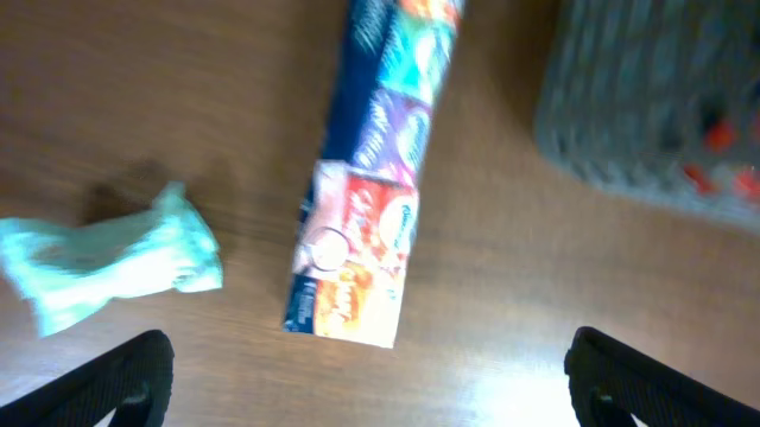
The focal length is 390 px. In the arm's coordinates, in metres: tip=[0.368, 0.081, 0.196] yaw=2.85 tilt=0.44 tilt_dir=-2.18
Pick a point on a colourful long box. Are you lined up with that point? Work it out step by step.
Colourful long box: at (360, 206)
Going straight down, the gripper lands at: (345, 260)
Offset right in the image ≈ 0.009 m
Offset up in the image ≈ 0.033 m
Image right, in the arm's axes = (cos(yaw), sin(yaw)) = (cos(2.85), sin(2.85)) = (-0.958, 0.287)
Image up, in the arm's axes = (-sin(yaw), cos(yaw)) = (-0.287, -0.958)
Move = offset right × image right + offset up × image up = 0.009 × (-0.958, 0.287) + 0.033 × (-0.287, -0.958) = (-0.018, -0.029) m
Goal = tip + move = (0.368, 0.081) + (-0.018, -0.029) = (0.350, 0.052) m
Distance to move = √((-0.018)² + (-0.029)²) = 0.034 m
Lined up (within 0.02 m)? 0.034 ≥ 0.02, so no
